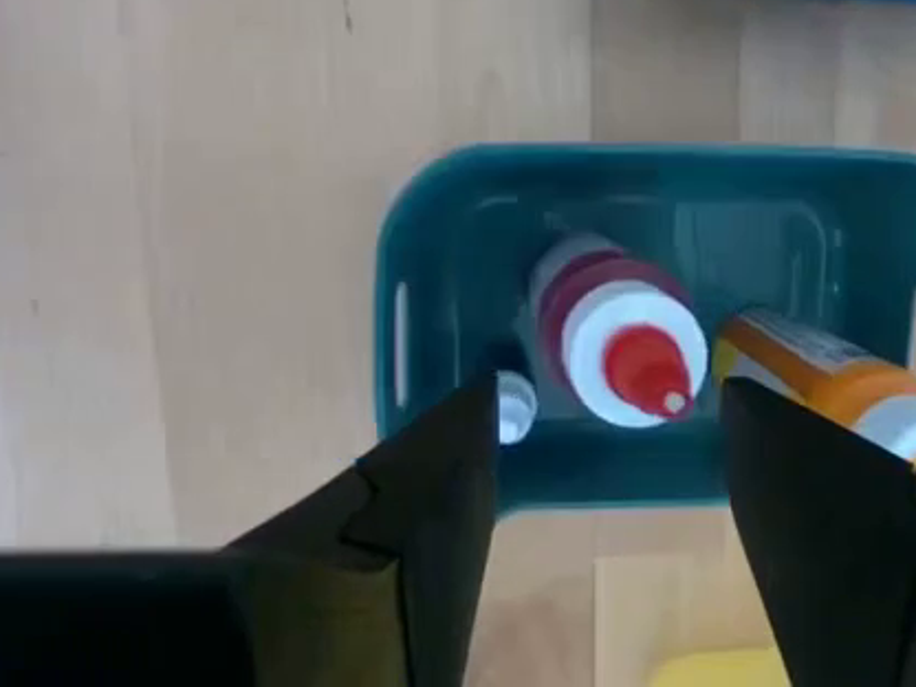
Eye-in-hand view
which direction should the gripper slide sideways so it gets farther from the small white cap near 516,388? Right.
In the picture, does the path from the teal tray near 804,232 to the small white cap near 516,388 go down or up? Down.
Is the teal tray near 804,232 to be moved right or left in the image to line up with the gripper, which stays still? Left.
